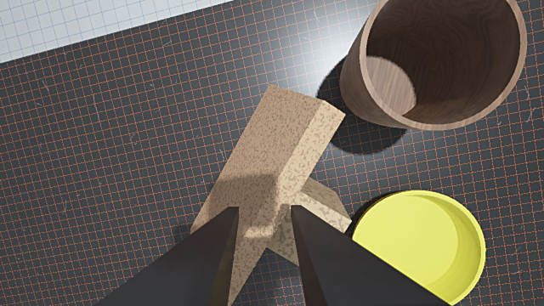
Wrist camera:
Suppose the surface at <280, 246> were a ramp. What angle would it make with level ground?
0°

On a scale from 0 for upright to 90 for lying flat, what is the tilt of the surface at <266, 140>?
26°

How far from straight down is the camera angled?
8°

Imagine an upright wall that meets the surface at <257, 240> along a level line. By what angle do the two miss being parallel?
64°

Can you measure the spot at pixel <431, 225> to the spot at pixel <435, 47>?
6 inches

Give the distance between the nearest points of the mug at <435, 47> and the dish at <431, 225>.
2 inches

